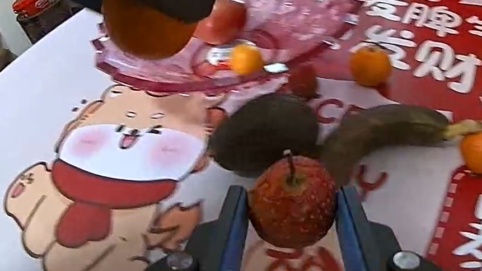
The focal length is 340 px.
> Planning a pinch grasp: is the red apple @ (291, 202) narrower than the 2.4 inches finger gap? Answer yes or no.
Yes
